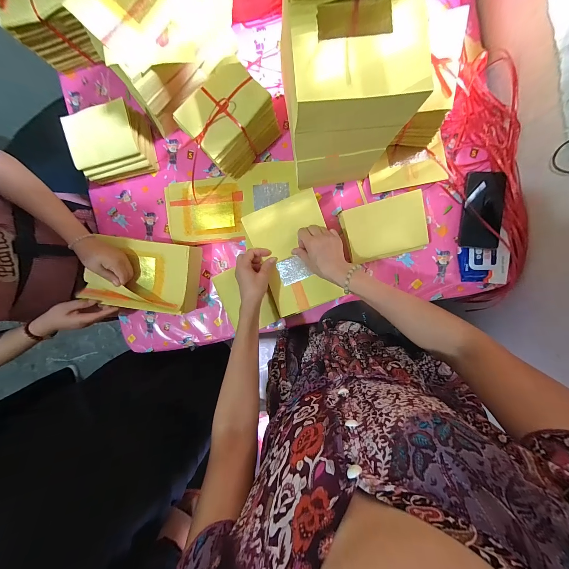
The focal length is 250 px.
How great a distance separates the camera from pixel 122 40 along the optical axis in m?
0.434

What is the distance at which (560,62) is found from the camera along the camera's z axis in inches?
16.71

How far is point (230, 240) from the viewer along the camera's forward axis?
634 millimetres

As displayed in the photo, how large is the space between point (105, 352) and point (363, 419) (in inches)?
68.36

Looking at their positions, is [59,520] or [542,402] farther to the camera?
[59,520]

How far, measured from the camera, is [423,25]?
0.297 m

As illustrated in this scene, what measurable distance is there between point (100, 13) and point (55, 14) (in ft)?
0.581

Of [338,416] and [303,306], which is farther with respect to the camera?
[303,306]

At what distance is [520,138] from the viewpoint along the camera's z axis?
0.511 meters

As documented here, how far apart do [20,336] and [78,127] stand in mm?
463

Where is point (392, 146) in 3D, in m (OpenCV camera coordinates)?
(0.248, -0.318, 0.582)

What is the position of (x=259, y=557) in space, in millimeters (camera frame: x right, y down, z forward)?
(-19, 204, 188)

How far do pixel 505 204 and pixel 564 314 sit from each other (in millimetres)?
249

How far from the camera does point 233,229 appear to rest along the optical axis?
635mm

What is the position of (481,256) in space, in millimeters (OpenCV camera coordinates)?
(436, -63, 558)

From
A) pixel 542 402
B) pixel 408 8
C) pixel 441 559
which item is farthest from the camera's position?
pixel 408 8

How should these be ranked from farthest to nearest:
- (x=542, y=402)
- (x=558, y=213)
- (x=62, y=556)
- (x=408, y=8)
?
(x=558, y=213), (x=62, y=556), (x=408, y=8), (x=542, y=402)

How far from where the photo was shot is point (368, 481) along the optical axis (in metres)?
0.200

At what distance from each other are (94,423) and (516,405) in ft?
2.072

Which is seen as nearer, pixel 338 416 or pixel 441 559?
pixel 441 559

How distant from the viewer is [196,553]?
225 millimetres

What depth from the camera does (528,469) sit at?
0.652ft

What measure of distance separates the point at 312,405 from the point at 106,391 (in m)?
0.432
